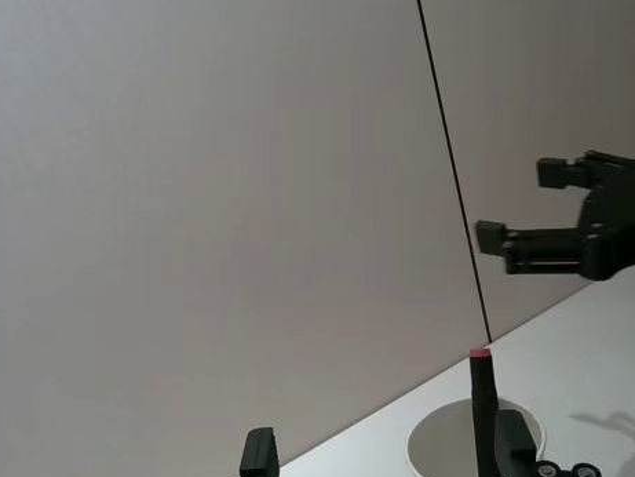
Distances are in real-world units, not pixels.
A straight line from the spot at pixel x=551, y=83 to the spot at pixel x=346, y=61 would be 243 mm long.
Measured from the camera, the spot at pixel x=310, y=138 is 478 mm away.
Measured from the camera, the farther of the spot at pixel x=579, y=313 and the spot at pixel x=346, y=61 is the spot at pixel x=579, y=313.
